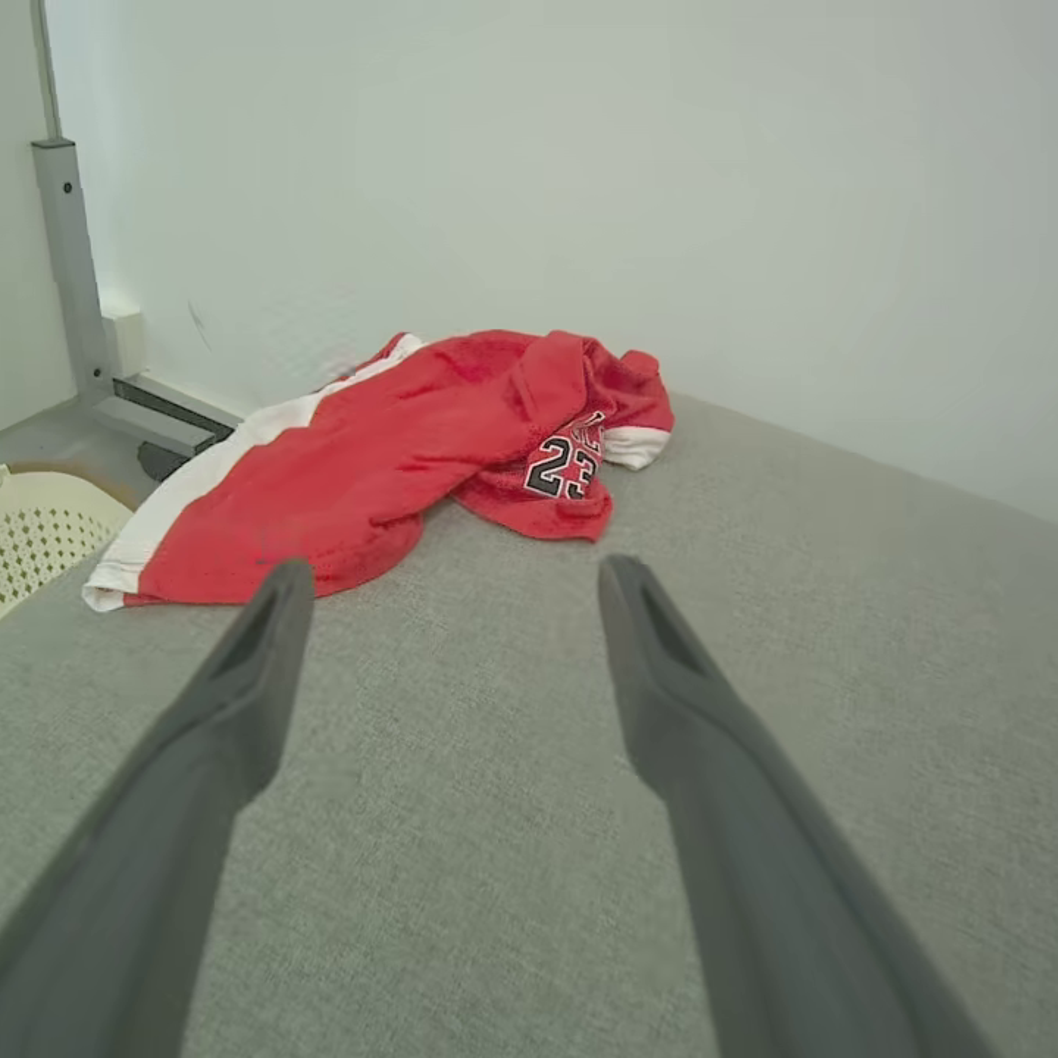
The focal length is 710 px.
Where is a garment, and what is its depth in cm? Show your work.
Pixel: (404, 457)
Endpoints: (137, 512), (669, 402)
Size in pixels = sqrt((669 - 137)^2 + (512 - 402)^2) = 543 px
Real size ≈ 28.7 cm
Distance from the camera = focal length * real size / size in pixels = 710 * 28.7 / 543 = 37.5 cm
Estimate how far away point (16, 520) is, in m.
0.70
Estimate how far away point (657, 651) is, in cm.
8.8
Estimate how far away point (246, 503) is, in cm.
34.1
